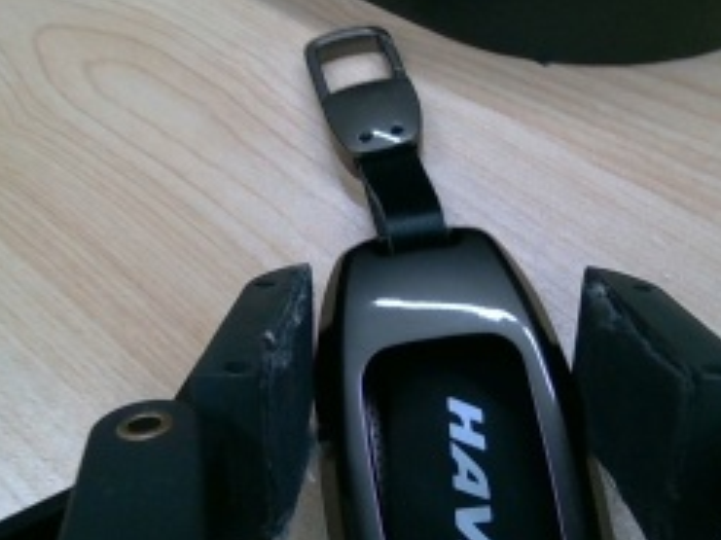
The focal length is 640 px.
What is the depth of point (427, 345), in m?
0.101
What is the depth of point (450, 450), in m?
0.095
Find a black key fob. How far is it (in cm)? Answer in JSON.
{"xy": [465, 500], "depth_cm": 9.2}
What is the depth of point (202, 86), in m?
0.152
